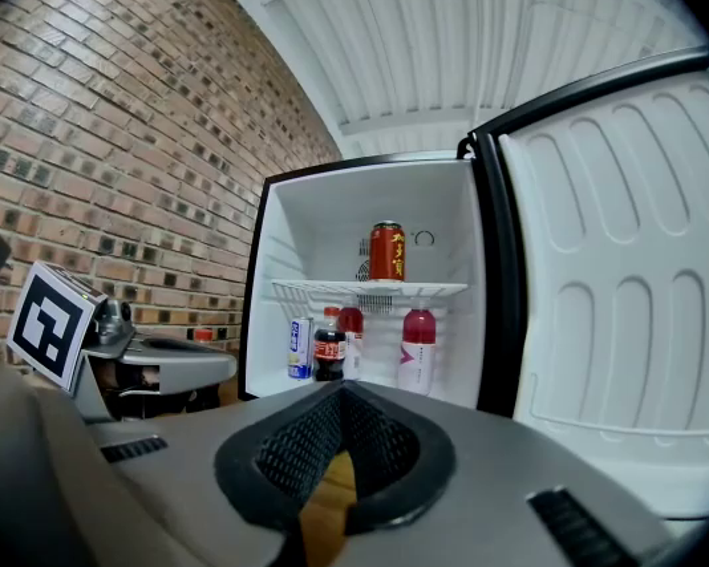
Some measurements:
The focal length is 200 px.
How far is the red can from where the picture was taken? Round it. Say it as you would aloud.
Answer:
thirty-five centimetres
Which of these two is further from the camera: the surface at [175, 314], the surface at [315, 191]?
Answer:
the surface at [175, 314]
